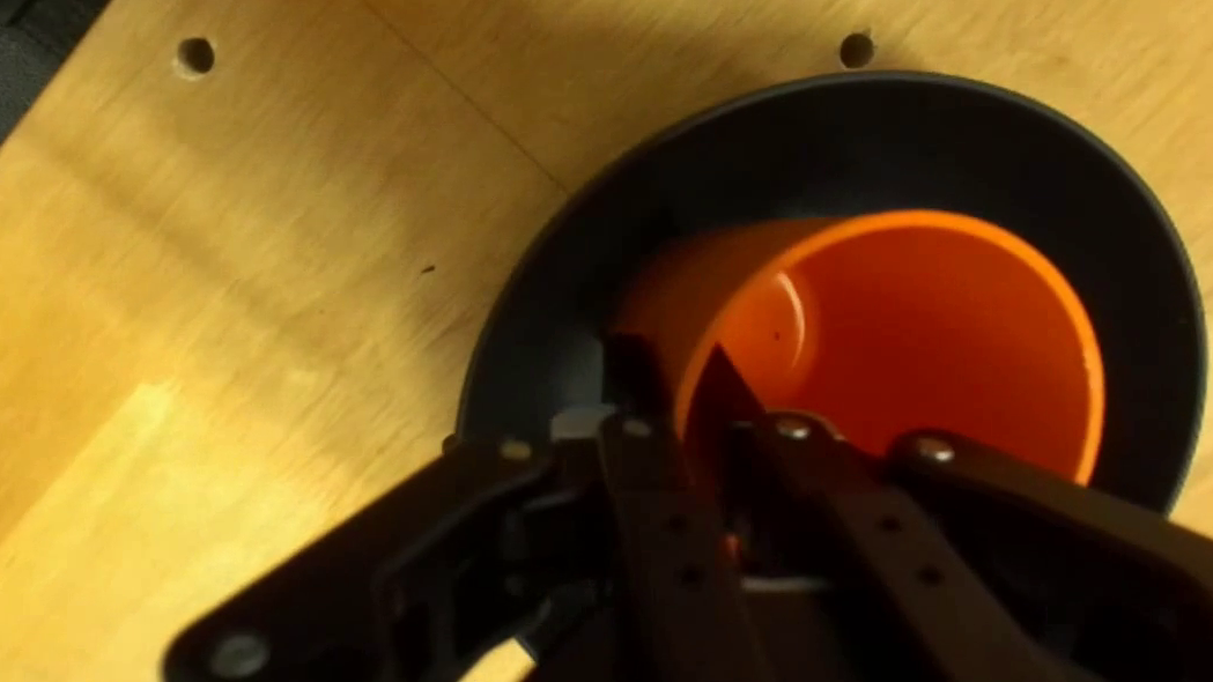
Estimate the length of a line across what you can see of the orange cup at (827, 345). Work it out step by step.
Physical size ≈ 8.2 cm
Opposite edges: (646, 345), (1098, 347)
Apparent size = √((1098 − 646)² + (347 − 345)²) = 452 px
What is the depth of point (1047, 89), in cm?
23.3
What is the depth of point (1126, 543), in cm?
9.9
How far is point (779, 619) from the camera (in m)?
0.091
